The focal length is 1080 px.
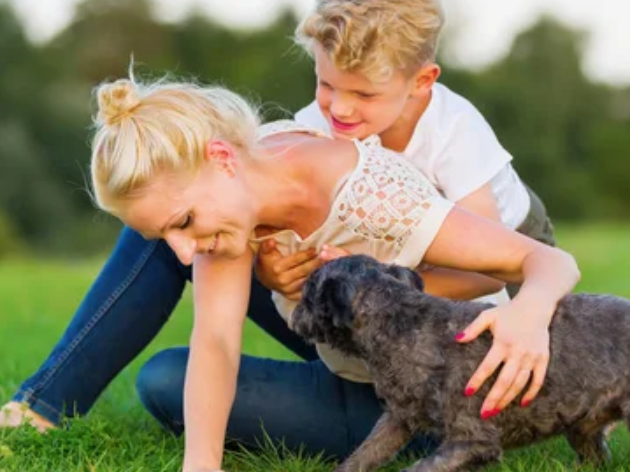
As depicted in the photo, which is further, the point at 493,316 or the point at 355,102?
the point at 355,102

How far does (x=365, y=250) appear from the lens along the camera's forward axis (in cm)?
432

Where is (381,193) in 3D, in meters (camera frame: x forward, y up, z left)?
(4.17, 0.16, -0.26)

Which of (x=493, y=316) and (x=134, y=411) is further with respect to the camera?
(x=134, y=411)

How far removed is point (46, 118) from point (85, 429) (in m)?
41.4

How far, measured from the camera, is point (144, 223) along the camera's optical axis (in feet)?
13.6

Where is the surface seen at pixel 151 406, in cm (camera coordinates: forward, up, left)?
(488, -77, 74)

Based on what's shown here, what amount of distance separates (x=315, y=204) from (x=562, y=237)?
919 inches

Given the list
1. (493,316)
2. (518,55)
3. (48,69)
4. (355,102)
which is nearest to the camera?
(493,316)

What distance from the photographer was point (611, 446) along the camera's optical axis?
470 centimetres

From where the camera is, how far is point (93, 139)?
4272 millimetres

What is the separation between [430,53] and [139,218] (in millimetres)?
1661

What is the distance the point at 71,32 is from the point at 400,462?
53.3 meters

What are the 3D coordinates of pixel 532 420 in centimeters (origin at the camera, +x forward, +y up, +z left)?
(399, -68, -81)

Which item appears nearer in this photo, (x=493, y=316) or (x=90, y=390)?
(x=493, y=316)

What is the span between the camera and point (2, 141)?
1610 inches

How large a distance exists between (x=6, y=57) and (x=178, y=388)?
43.0 metres

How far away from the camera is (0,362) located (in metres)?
6.91

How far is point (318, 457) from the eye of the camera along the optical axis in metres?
4.68

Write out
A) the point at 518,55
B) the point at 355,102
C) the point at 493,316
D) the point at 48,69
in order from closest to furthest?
1. the point at 493,316
2. the point at 355,102
3. the point at 48,69
4. the point at 518,55

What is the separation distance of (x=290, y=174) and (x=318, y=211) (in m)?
0.19

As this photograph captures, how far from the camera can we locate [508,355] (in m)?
3.80

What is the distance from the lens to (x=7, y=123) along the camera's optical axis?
43.6 meters
